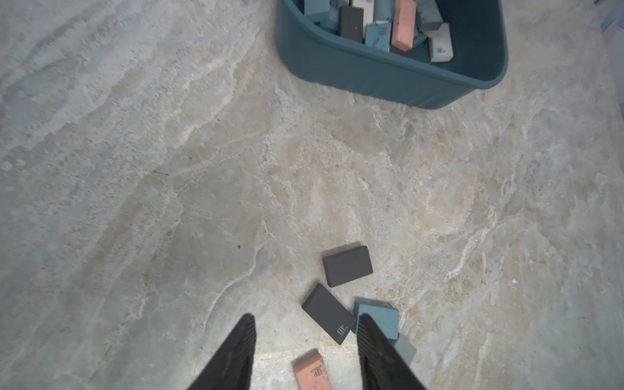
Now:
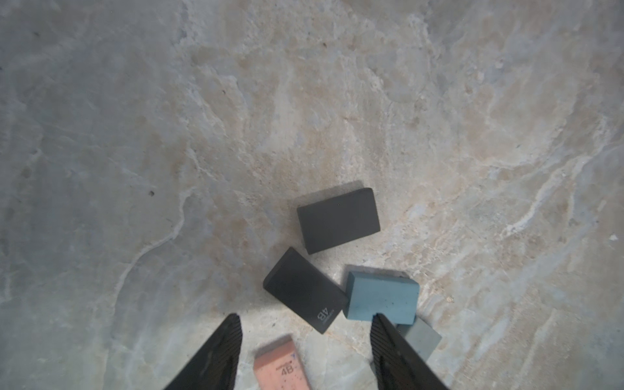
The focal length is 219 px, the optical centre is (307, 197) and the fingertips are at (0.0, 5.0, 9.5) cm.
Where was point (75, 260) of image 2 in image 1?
[186, 290]
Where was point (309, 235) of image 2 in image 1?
[330, 275]
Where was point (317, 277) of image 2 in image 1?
[335, 304]
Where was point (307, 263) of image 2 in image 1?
[329, 294]
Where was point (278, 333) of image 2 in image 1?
[309, 347]
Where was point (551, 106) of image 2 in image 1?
[461, 200]
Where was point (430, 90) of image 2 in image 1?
[394, 190]
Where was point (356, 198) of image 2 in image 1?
[357, 252]
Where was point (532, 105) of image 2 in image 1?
[451, 199]
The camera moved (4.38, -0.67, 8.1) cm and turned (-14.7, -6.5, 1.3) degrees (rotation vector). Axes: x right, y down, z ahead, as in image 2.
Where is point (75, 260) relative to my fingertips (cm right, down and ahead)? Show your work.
In image 1: (186, 290)
Lens distortion: small
Without the rotation = (186, 290) rotated by (14.7, 6.5, -1.3) degrees = (225, 228)
Shift in x = 225 - 75 = 150 px
Pixels from centre = 225 - 307 = -82 px
Depth = (focal length * move right - pixels from centre * move ahead) / shift = (219 * 4.38 - (-82) * 8.1) / 150 = (959.22 - (-664.2)) / 150 = 1623.42 / 150 = 10.8 cm
Right of the camera ≈ -11.5 cm
Down from the camera ≈ 2.9 cm
Offset = (right, down, depth) - fingertips = (-11.5, 2.9, 10.8) - (0.0, 5.0, 9.5) = (-11.5, -2.1, 1.3) cm
Between the fingers? no
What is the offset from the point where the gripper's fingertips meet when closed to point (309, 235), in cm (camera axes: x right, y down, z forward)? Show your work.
In image 1: (330, 275)
Lens distortion: small
Without the rotation = (330, 275) rotated by (14.7, 6.5, -1.3) degrees = (355, 216)
Shift in x = 355 - 309 = 46 px
Pixels from centre = 355 - 307 = 48 px
Depth = (focal length * move right - pixels from centre * move ahead) / shift = (219 * 4.38 - 48 * 8.1) / 46 = (959.22 - 388.8) / 46 = 570.42 / 46 = 12.4 cm
Right of the camera ≈ 0.1 cm
Down from the camera ≈ 2.0 cm
Offset = (right, down, depth) - fingertips = (0.1, 2.0, 12.4) - (0.0, 5.0, 9.5) = (0.1, -3.0, 2.9) cm
Between the fingers? no
